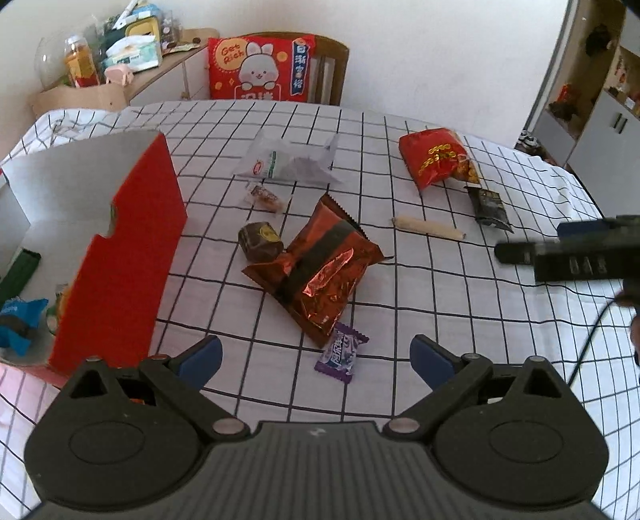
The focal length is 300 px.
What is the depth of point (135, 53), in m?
0.50
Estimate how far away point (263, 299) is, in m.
0.25
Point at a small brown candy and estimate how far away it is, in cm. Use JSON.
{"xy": [261, 244], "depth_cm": 24.8}
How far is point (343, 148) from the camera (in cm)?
38.7
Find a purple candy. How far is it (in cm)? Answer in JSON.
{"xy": [336, 362], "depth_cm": 21.3}
